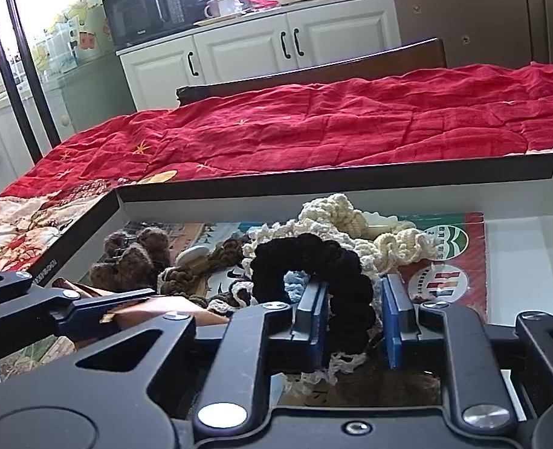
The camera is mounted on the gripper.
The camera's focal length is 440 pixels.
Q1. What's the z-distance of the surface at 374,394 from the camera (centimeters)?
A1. The camera is 13.6 centimeters from the surface at 374,394.

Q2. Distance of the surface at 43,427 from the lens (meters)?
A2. Roughly 0.054 meters.

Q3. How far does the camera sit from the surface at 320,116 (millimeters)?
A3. 440 millimeters or so.

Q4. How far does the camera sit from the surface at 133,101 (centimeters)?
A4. The surface at 133,101 sits about 223.0 centimeters away.

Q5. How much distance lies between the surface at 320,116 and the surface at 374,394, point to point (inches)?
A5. 13.6 inches

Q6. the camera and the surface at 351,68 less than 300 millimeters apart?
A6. No

